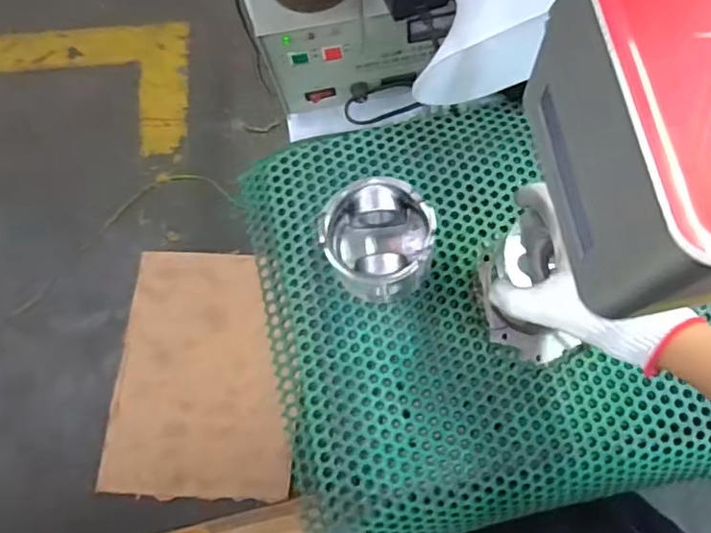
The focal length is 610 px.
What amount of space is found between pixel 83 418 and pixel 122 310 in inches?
9.39

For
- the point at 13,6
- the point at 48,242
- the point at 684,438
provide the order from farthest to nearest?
the point at 13,6
the point at 48,242
the point at 684,438

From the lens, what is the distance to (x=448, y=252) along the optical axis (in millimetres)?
567

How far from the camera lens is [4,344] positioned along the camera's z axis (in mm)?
1408

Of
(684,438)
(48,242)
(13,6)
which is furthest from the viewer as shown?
(13,6)

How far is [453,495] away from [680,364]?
0.227 metres

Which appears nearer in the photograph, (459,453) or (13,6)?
(459,453)

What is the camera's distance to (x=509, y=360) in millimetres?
540

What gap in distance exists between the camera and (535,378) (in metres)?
0.531

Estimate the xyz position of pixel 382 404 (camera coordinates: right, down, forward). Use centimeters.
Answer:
(2.7, 11.8, 53.9)

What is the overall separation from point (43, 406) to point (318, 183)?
109.3cm

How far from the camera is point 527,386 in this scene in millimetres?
530

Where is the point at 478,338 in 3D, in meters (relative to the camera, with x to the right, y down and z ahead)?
(0.112, 0.064, 0.544)

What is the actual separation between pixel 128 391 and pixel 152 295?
0.202 meters

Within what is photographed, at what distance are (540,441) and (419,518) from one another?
120mm

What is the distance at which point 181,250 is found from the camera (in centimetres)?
143.1

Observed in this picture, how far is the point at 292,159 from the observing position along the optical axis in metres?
0.608

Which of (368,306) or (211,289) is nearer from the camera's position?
(368,306)

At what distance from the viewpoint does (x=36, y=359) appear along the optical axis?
1.419 meters

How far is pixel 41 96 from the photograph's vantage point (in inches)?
61.08

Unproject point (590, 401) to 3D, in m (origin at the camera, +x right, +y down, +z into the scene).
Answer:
(0.207, 0.118, 0.522)

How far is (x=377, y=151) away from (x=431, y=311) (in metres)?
0.170

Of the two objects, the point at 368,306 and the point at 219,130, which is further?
the point at 219,130
